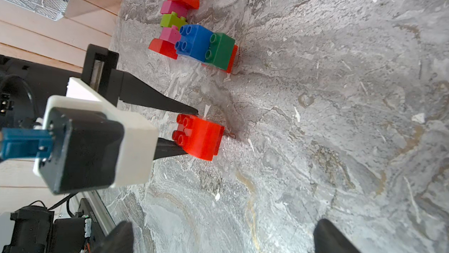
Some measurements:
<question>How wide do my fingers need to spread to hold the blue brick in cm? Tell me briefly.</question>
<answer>3.4 centimetres or so.</answer>
